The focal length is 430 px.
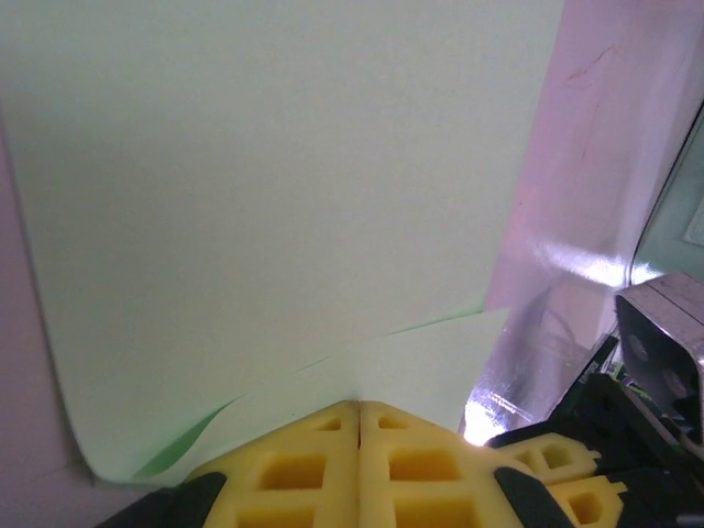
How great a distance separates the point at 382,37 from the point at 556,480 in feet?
0.523

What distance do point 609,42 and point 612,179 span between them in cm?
9.0

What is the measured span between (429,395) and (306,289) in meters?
0.071

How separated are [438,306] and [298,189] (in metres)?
0.059

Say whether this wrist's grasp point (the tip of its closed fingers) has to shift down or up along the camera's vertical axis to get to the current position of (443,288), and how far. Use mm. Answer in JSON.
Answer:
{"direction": "up", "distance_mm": 29}

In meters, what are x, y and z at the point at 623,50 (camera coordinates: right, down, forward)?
(0.094, -0.074, 0.149)

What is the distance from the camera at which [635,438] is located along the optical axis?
16.6cm

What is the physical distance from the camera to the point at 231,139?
51mm

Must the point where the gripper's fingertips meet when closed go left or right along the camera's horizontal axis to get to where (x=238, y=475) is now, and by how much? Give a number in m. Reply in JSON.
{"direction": "left", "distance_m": 0.018}

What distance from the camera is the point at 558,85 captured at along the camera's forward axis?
117 mm

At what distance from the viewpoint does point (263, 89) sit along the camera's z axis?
52mm

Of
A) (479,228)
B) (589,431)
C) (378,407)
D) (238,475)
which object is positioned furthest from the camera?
(589,431)

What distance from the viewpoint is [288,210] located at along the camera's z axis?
2.40 inches

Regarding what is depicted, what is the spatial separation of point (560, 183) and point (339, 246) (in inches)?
4.30

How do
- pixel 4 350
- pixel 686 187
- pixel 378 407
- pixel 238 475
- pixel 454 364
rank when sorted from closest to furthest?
1. pixel 4 350
2. pixel 238 475
3. pixel 378 407
4. pixel 454 364
5. pixel 686 187

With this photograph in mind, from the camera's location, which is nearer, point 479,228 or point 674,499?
point 479,228

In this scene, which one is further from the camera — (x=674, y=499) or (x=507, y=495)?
(x=674, y=499)

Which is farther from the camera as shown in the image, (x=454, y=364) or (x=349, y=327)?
(x=454, y=364)

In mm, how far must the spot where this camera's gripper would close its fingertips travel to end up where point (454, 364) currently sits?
46

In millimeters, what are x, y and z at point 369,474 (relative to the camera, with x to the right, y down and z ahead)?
(2, 31, 62)

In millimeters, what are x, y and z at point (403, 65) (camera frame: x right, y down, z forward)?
(8, -31, 68)

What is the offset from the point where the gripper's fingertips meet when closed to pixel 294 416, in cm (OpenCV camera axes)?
(-1.2, -0.7, -1.4)

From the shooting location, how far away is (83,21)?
37mm

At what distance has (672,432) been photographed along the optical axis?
16.9 cm

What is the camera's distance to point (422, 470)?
73 millimetres

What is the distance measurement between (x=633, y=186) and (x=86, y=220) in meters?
0.288

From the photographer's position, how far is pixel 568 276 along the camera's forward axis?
209 mm
